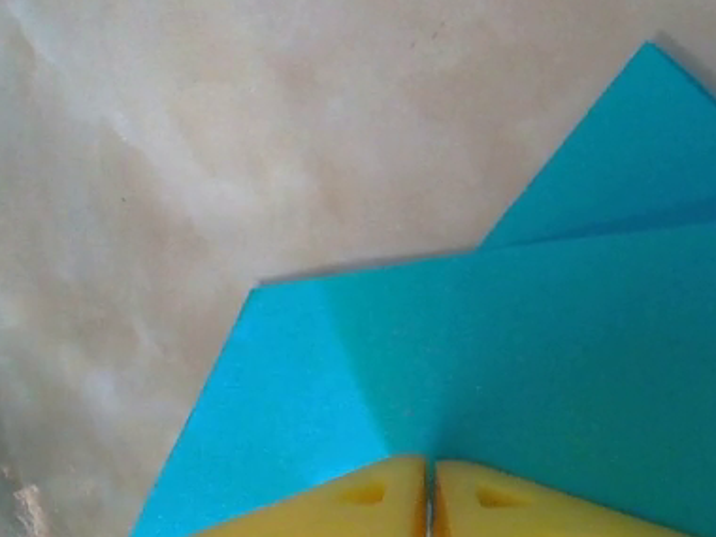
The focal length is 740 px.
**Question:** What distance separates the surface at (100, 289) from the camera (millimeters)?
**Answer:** ~145mm.

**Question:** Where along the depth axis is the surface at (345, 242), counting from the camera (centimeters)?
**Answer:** ~9.7cm.

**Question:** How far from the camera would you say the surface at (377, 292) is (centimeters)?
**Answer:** ~9.2cm.

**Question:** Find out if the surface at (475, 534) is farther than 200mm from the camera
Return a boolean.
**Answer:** False

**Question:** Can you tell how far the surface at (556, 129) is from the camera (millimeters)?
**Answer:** ~72mm.

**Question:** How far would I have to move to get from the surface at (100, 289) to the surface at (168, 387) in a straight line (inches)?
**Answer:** ~0.9in.

